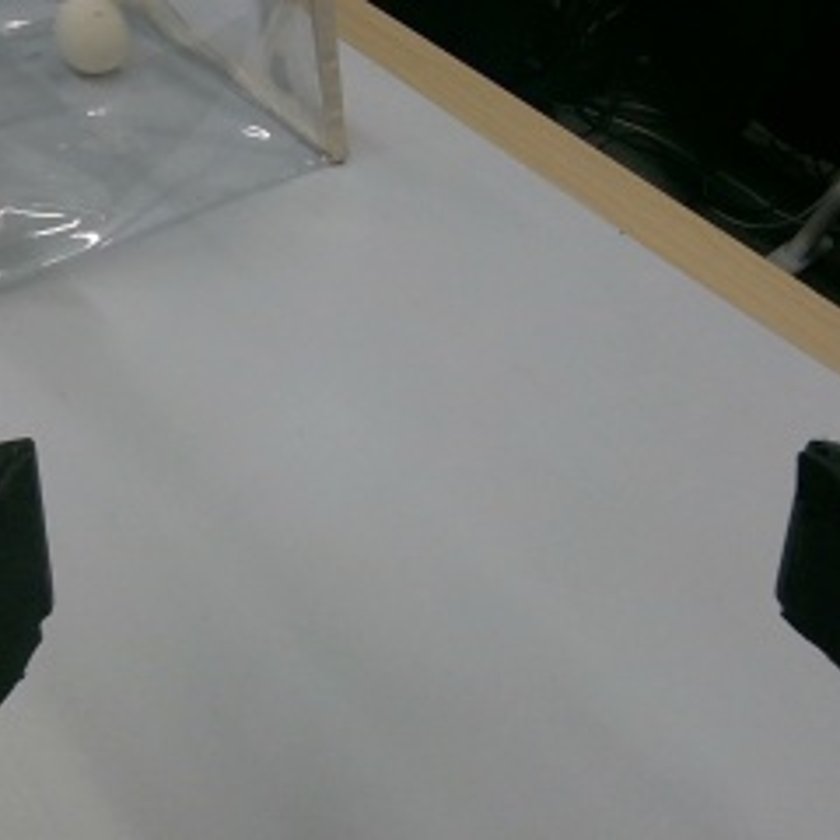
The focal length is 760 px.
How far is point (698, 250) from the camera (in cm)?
45.3
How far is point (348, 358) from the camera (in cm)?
32.0
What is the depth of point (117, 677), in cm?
22.4
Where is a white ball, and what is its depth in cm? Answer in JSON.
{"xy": [96, 36], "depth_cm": 41.1}
